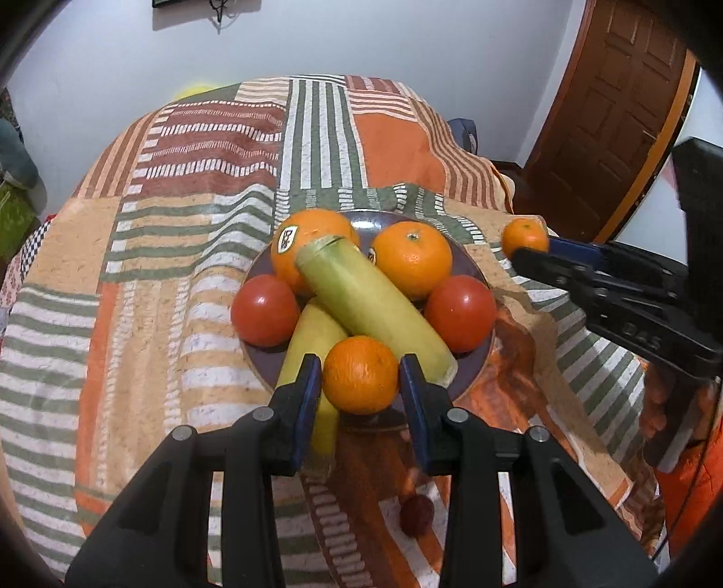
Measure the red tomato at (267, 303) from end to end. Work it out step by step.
Real span ≈ 4.4 cm
Edges: (252, 344), (278, 278)
Span in pixels = sqrt((278 - 252)^2 + (344 - 278)^2) = 71 px
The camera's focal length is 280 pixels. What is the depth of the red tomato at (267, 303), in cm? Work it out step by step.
Depth = focal length * real span / span in pixels = 280 * 4.4 / 71 = 17.4 cm
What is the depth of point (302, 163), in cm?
30.7
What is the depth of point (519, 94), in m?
1.241
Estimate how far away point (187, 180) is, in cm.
24.3
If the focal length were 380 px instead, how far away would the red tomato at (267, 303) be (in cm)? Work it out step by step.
Depth = focal length * real span / span in pixels = 380 * 4.4 / 71 = 23.5 cm
